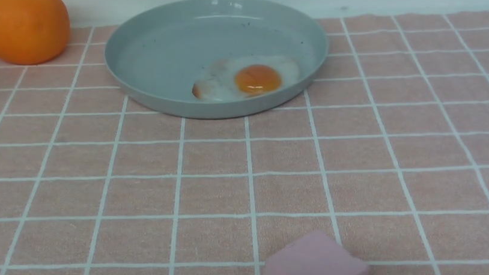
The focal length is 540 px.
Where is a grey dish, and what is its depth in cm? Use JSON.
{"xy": [190, 32], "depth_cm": 50.9}
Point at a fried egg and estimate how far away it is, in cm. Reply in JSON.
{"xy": [240, 77], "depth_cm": 43.3}
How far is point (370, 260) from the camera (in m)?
0.30
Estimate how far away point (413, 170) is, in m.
0.35
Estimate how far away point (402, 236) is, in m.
0.31
